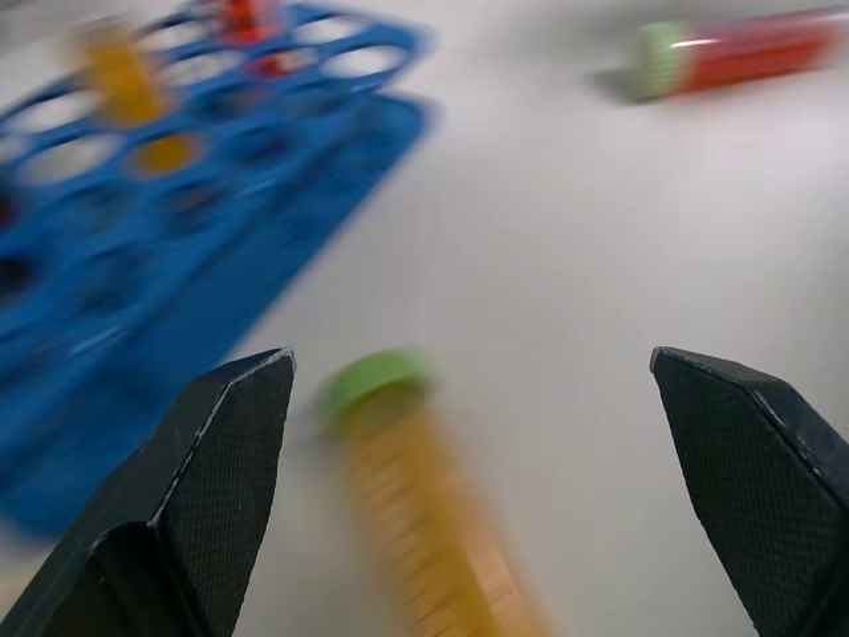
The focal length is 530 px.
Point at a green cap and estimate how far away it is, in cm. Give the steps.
Location: (665, 63)
Edges: (636, 60), (691, 60)
Size in the image = 691 − 636 = 55 px
True size ≈ 2.6 cm
Depth = focal length × true size ÷ size in the image = 530 × 2.6 ÷ 55 = 25.1 cm
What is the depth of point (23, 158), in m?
0.20
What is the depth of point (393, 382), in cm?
15.1
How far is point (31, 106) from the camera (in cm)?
21.6
